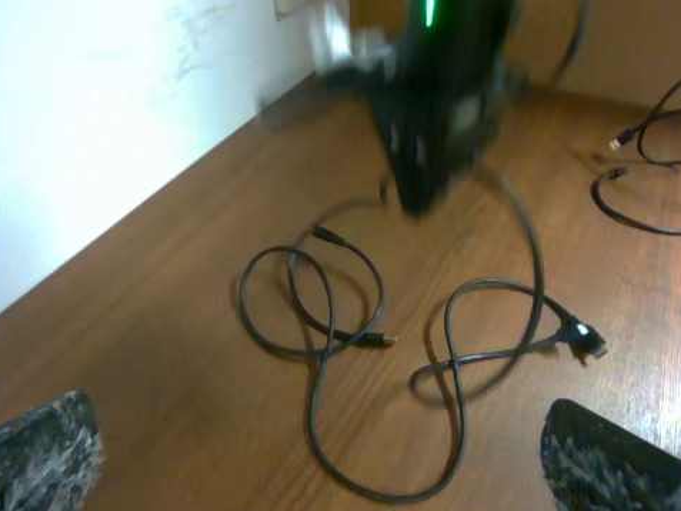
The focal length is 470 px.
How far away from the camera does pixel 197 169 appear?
2.304 feet

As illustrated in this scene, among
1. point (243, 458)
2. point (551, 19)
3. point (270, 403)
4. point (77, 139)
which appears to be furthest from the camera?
point (551, 19)

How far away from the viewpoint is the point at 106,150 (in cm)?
57.2

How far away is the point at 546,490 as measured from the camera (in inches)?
14.93

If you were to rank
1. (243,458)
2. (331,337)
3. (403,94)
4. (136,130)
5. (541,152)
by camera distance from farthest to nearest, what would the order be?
(541,152) → (136,130) → (331,337) → (243,458) → (403,94)

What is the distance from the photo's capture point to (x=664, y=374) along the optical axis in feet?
1.47

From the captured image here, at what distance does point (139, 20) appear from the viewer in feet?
1.81

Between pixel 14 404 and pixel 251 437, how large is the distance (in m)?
0.24

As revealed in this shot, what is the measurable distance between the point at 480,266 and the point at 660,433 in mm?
232

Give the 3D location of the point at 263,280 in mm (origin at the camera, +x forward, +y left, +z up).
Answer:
(544, 91, -29)

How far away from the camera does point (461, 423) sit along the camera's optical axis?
418 mm

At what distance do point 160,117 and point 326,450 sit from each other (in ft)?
1.59

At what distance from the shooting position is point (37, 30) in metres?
0.46

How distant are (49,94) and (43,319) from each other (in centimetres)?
24.8

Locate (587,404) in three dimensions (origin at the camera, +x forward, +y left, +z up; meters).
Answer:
(0.428, -0.227, -0.137)

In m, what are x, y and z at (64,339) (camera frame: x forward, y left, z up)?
(0.494, 0.301, -0.091)

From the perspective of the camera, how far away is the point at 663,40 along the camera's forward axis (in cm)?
72.2

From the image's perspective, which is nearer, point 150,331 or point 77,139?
point 150,331

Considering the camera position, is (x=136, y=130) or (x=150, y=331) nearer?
(x=150, y=331)

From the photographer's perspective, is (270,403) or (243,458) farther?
(270,403)

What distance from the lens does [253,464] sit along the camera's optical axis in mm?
398

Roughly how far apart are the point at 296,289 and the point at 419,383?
175 mm

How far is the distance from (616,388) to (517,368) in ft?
0.29
